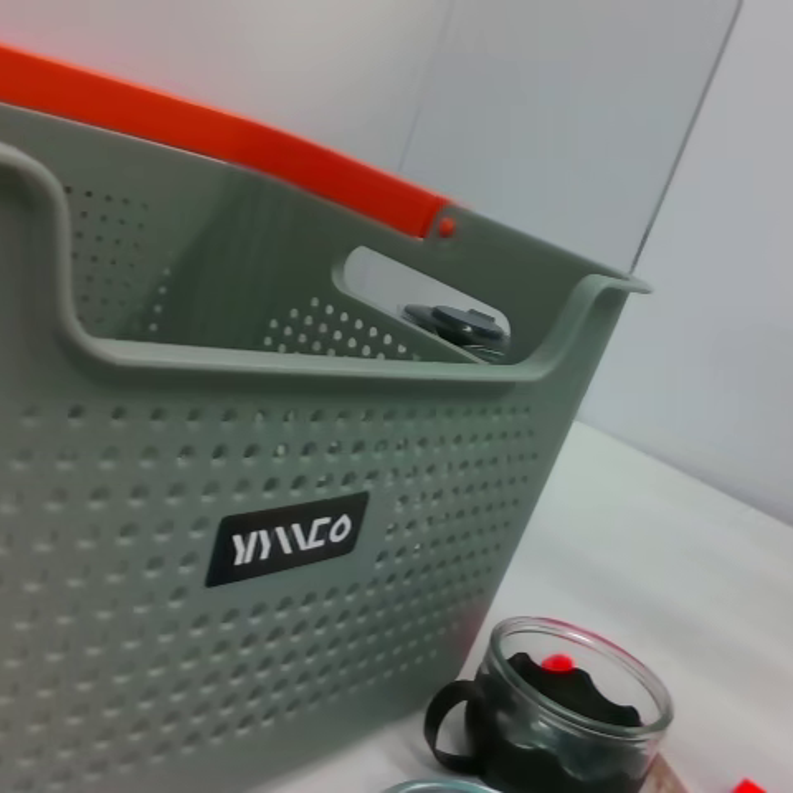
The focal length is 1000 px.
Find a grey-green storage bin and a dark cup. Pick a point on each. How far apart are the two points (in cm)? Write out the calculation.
Grey-green storage bin: at (144, 359), depth ~ 21.5 cm
Dark cup: at (582, 731), depth ~ 36.2 cm
Gap across the image ~ 17.2 cm
Depth gap = 36.2 - 21.5 = 14.7 cm
Distance = sqrt(gap across the image**2 + depth gap**2) = sqrt(17.2**2 + 14.7**2) = 22.6 cm
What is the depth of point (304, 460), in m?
0.278
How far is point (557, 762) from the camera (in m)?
0.363
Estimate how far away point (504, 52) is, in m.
0.681
